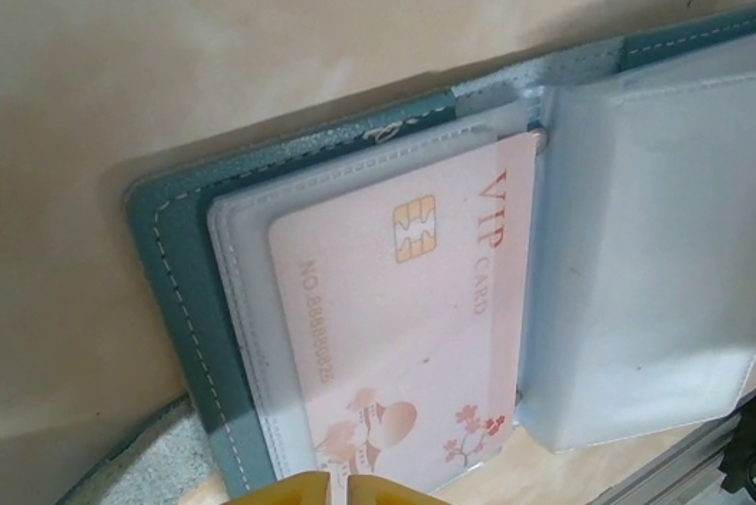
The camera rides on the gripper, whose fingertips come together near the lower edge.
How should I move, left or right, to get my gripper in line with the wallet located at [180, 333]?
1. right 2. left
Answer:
2. left
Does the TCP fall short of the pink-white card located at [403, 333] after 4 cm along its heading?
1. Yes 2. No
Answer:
2. No
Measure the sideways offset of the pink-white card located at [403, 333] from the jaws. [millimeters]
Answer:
right 12 mm
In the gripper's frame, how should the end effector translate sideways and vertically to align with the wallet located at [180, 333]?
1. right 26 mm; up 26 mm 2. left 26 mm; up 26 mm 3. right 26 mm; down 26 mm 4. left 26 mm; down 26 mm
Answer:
2. left 26 mm; up 26 mm
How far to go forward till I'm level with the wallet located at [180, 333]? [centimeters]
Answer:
1.0 cm
